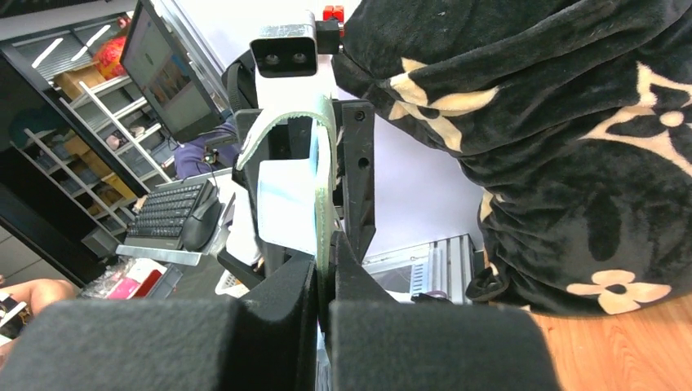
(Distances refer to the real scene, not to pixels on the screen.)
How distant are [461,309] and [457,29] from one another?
0.412 m

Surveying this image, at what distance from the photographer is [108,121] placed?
3898mm

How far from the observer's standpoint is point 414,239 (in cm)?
83.2

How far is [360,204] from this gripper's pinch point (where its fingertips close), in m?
0.086

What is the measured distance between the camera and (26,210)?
348.3 cm

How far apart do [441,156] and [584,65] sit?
35.5 cm

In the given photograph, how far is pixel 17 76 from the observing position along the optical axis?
3.690m

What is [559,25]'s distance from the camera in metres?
0.321

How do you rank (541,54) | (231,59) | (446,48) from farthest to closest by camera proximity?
1. (231,59)
2. (446,48)
3. (541,54)

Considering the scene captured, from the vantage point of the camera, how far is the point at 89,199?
4258 millimetres

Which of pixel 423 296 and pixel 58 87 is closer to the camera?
pixel 423 296

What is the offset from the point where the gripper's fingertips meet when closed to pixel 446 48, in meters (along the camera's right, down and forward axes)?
(0.123, -0.183, 0.245)

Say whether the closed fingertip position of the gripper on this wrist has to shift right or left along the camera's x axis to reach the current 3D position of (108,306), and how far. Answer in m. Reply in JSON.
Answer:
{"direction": "left", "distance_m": 0.017}

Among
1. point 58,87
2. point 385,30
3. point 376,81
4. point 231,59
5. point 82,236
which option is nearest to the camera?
point 385,30

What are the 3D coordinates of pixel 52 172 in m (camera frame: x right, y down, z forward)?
(-3.393, -0.249, 4.065)

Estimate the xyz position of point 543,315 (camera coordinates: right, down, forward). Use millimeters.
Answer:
(317, 194, 551)

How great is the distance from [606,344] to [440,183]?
375mm

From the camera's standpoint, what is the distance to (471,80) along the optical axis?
386 millimetres

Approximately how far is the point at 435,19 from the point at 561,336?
18.83 inches

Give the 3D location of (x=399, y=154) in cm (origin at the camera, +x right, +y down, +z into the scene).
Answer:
(11.4, -7.9, 70.8)

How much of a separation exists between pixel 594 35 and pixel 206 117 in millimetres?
540

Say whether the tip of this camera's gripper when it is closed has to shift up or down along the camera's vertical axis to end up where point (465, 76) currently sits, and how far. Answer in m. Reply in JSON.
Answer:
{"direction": "up", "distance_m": 0.149}

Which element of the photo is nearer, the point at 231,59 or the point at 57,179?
the point at 231,59

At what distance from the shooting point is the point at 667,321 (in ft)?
1.521

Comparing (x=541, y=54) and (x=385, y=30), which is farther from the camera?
(x=385, y=30)

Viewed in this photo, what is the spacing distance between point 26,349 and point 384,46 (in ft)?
1.500

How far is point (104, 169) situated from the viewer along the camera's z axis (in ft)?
13.689
